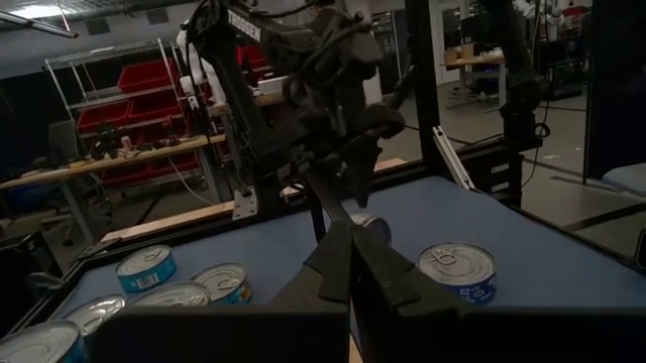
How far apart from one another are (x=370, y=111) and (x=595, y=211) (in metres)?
2.142

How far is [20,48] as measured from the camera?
3.620 m

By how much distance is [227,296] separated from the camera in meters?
0.402

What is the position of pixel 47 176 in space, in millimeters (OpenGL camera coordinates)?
(-2123, 58, -2474)

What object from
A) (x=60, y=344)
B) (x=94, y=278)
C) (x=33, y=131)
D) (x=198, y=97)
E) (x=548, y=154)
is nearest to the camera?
(x=60, y=344)

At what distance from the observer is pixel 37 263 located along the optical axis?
187.4 centimetres

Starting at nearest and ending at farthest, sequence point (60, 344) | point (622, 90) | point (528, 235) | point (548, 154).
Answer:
point (60, 344) → point (528, 235) → point (622, 90) → point (548, 154)

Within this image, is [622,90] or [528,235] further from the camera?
[622,90]

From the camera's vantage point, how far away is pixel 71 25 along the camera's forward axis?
12.485 ft

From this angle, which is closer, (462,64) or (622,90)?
(622,90)

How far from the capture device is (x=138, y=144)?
2915mm

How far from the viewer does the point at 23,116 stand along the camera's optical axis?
11.285 ft

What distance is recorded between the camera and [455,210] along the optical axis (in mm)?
547

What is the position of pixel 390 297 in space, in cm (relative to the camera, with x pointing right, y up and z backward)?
(1.3, -2.2, -6.4)

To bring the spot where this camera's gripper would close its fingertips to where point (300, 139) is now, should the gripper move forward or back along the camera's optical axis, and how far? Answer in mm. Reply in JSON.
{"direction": "forward", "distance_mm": 286}

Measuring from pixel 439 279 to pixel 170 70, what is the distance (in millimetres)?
3752

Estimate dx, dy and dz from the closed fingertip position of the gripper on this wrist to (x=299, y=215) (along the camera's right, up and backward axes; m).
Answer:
(-0.062, -0.043, -0.547)

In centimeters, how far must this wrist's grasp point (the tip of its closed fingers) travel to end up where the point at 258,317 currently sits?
7.7

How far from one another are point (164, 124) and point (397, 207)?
3063 mm

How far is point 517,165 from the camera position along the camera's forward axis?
2.449 ft

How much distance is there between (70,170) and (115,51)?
73.67 inches

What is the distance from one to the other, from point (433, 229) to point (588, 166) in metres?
2.331

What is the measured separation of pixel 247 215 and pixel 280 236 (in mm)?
107

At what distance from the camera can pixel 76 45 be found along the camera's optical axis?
3.748 m

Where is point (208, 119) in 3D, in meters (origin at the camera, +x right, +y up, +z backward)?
(-0.977, 0.545, -2.731)

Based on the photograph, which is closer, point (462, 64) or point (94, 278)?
point (94, 278)

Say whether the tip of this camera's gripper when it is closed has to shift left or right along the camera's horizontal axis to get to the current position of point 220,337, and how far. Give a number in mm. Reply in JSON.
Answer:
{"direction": "left", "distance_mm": 22}
